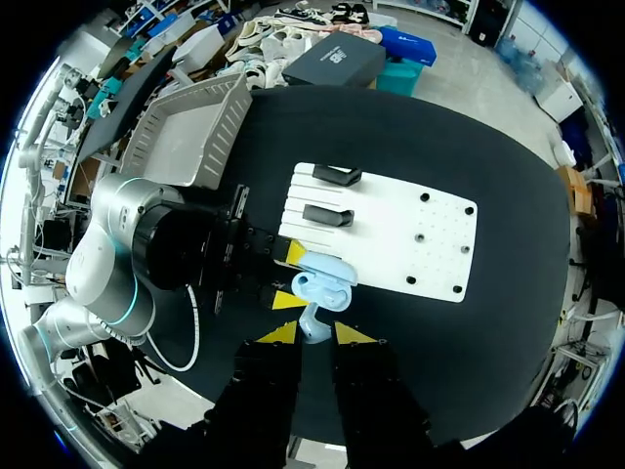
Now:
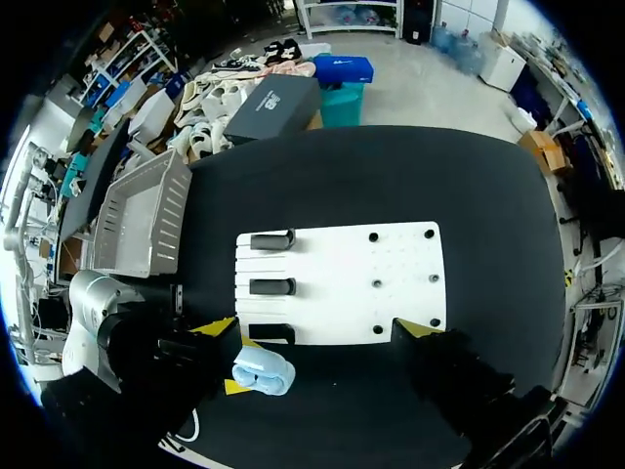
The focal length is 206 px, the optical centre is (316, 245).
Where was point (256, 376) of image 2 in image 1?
[319, 288]
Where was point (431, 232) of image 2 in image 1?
[471, 209]
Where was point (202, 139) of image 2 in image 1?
[257, 74]
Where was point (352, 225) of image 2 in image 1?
[407, 181]
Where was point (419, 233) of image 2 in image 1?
[461, 207]
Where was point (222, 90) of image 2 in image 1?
[284, 34]
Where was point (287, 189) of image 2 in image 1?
[353, 134]
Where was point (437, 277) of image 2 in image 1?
[467, 250]
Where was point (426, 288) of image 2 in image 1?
[457, 256]
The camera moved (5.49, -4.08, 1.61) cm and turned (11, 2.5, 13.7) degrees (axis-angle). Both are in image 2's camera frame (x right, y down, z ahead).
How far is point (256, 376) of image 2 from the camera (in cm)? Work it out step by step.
Match in image 1: (319, 288)
Lens distortion: too large to triangulate
Estimated depth ≈ 12.9 cm
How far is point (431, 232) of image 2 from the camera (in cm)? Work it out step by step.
Match in image 1: (471, 209)
Lens distortion: too large to triangulate
Estimated depth ≈ 25.0 cm
